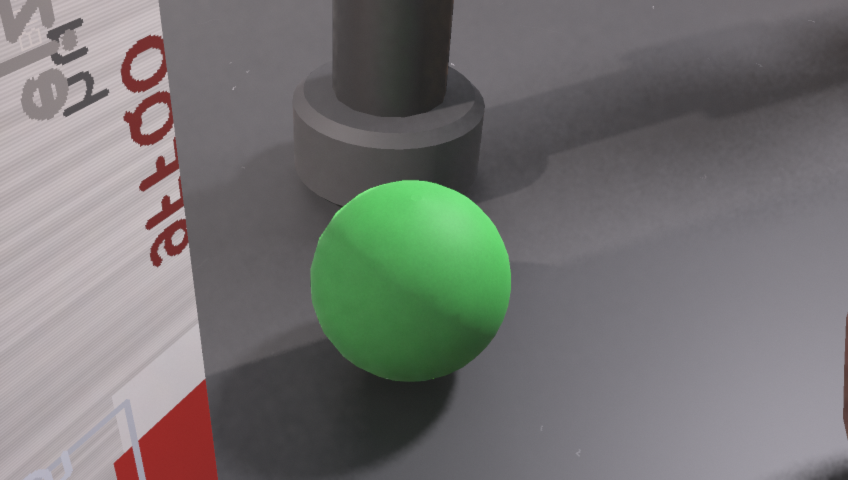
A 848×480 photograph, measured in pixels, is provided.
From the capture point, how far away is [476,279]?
0.229 metres

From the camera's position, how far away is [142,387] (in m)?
0.175

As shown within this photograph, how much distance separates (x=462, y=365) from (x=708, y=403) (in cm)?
7.6

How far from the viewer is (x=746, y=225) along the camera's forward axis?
33.4 cm

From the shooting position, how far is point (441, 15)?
299 millimetres

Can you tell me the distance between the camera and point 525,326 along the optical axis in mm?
282

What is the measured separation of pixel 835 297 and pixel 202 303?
21.2 centimetres

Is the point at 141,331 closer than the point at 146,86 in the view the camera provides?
No

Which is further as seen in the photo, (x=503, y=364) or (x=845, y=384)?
(x=503, y=364)

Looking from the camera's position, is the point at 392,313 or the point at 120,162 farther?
the point at 392,313

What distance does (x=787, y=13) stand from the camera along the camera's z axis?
508 mm

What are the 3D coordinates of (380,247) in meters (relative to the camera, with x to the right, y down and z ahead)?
(-0.011, 0.002, 0.226)

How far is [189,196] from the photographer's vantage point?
32.7cm

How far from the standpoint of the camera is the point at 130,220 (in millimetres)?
155

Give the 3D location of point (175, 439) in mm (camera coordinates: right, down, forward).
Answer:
(-54, 43, 192)

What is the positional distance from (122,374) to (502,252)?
0.110 m

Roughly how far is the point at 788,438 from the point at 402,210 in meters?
0.128
